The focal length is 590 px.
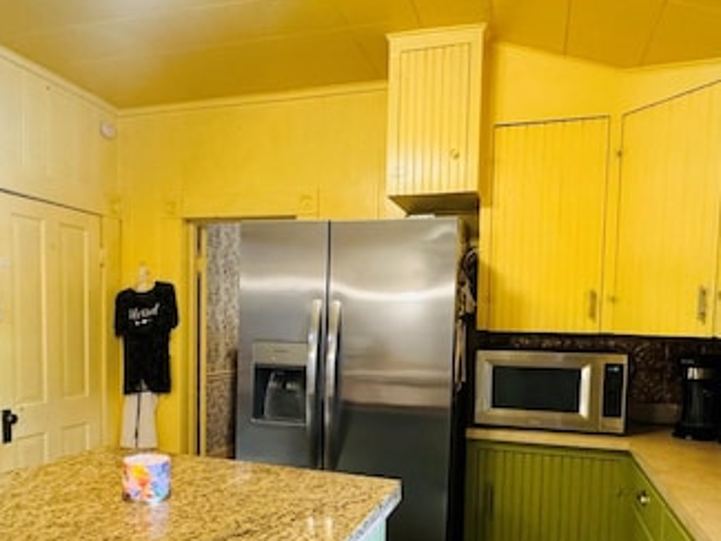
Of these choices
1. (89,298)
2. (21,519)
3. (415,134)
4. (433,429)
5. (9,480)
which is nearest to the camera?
(21,519)

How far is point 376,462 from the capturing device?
2.33 meters

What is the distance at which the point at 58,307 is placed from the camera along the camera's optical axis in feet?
10.5

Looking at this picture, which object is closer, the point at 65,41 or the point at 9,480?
the point at 9,480

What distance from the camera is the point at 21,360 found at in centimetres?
293

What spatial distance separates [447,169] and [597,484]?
4.93ft

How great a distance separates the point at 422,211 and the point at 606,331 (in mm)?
1072

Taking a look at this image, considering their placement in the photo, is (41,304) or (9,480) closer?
(9,480)

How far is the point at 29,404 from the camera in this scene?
294 cm

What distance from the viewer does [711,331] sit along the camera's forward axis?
2.29 metres

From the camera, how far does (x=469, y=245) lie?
116 inches

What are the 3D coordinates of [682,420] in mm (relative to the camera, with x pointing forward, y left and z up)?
(2446, -1360, -647)

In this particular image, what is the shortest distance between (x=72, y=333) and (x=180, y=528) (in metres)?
2.51

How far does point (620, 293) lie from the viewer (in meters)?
2.62

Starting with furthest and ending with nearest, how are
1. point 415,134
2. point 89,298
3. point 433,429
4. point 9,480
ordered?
point 89,298 > point 415,134 > point 433,429 > point 9,480

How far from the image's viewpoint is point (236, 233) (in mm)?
4090

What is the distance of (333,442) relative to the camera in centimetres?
237

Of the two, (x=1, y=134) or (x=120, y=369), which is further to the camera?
(x=120, y=369)

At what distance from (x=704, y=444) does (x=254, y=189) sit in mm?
2579

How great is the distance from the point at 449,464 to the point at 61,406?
7.16 feet

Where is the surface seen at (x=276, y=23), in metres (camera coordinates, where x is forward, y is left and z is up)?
(2.74, 0.37, 1.04)

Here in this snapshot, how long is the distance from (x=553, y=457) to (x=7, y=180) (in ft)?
9.47

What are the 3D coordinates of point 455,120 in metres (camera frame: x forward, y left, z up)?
(2.74, -0.42, 0.63)
